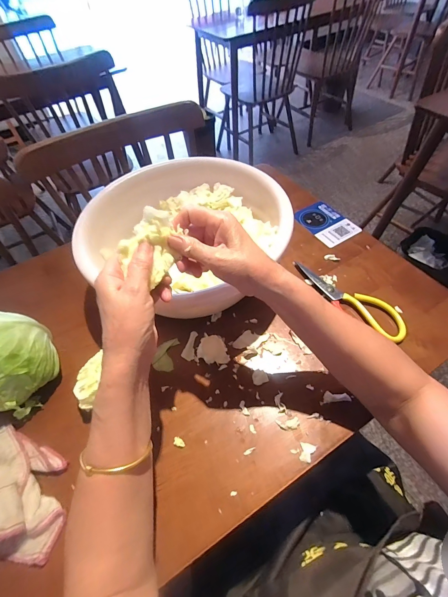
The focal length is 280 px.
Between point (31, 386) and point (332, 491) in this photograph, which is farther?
point (332, 491)

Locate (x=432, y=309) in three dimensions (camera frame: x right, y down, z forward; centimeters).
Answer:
(34.1, 1.8, 46.0)

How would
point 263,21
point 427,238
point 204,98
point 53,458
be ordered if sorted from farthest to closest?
point 204,98, point 263,21, point 427,238, point 53,458

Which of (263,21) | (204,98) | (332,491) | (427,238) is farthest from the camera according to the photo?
(204,98)

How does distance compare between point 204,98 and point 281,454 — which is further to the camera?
point 204,98

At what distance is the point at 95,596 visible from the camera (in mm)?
229

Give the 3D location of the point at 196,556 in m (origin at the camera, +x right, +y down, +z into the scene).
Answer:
(-0.030, 0.280, 0.306)

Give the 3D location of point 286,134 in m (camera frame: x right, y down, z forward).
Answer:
(0.553, -1.456, 2.502)

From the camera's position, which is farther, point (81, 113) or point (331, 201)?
point (331, 201)

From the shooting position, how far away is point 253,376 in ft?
1.373

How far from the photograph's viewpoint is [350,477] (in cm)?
50.9

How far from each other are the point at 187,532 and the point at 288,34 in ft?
7.473

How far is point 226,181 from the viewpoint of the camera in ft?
1.800

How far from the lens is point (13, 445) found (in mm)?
370

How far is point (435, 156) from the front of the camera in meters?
1.506

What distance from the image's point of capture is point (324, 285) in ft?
1.628

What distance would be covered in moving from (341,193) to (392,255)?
1.679 meters

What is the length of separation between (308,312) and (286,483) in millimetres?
214

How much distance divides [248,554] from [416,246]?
140.0 cm

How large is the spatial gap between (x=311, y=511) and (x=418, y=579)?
0.317m

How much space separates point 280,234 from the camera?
0.417m

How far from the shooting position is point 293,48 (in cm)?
174.2

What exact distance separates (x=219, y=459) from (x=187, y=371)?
0.422 ft
